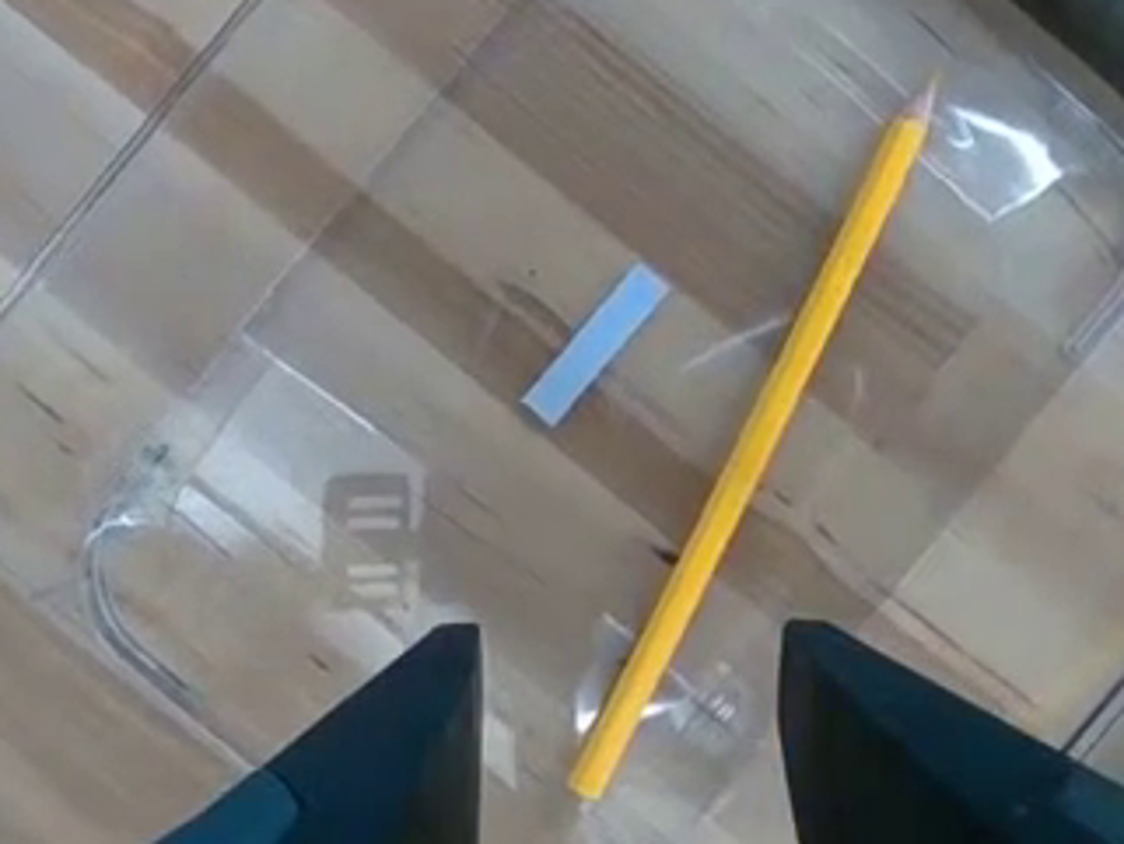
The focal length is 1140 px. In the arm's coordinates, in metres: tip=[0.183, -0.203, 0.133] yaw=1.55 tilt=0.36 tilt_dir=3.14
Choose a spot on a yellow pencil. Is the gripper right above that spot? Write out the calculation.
Yellow pencil: at (737, 481)
Going straight down, the gripper lands at: (589, 559)
Error right in the picture: about 0.033 m
Error up in the picture: about 0.018 m
Picture right, in the arm's axes = (cos(yaw), sin(yaw)) = (cos(1.55), sin(1.55)) = (0.021, 1.000)
Picture up, in the arm's axes = (-sin(yaw), cos(yaw)) = (-1.000, 0.021)
Move = error right * picture right + error up * picture up = 0.033 * (0.021, 1.000) + 0.018 * (-1.000, 0.021) = (-0.017, 0.033) m
Goal = tip + move = (0.183, -0.203) + (-0.017, 0.033) = (0.166, -0.170) m
Distance to move = sqrt((-0.017)^2 + 0.033^2) = 0.037 m
Lined up (within 0.02 m)? 0.037 >= 0.02, so no
